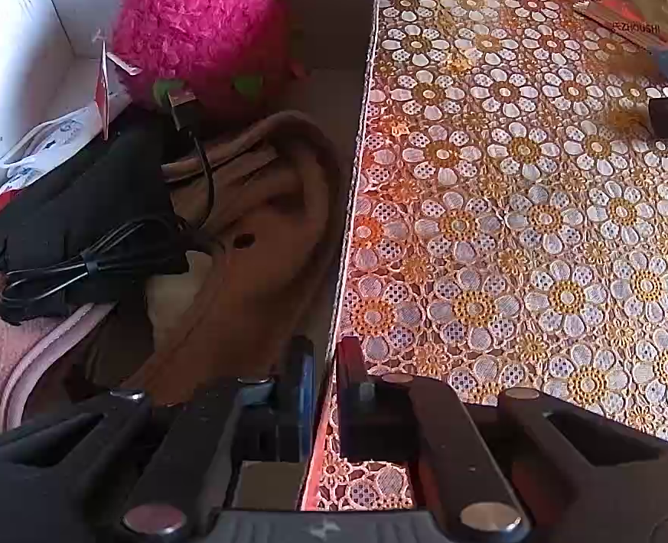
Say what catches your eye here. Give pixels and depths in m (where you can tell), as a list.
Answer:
- pink plush ball (199,33): 0.236 m
- black cable (99,263)

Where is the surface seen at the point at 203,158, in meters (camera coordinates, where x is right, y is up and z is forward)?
(-0.056, 0.047, 0.236)

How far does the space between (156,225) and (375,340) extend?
11.1 centimetres

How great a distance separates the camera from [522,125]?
0.318 meters

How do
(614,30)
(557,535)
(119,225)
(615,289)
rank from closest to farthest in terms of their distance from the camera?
1. (557,535)
2. (119,225)
3. (615,289)
4. (614,30)

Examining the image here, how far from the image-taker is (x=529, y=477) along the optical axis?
0.074 m

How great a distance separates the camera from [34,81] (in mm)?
299

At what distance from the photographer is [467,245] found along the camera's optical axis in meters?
0.284

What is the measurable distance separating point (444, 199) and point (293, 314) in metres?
0.109

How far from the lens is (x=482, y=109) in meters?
0.324

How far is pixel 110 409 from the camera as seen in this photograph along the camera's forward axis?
8.1 centimetres

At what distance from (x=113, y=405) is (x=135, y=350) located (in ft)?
0.539

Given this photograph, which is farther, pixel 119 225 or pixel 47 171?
pixel 47 171

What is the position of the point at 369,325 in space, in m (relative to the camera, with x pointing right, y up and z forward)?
(0.016, -0.025, 0.265)

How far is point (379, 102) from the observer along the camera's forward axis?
32.6cm

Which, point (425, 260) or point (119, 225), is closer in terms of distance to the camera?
point (119, 225)

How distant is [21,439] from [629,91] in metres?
0.385

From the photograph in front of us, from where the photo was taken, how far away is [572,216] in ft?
0.953
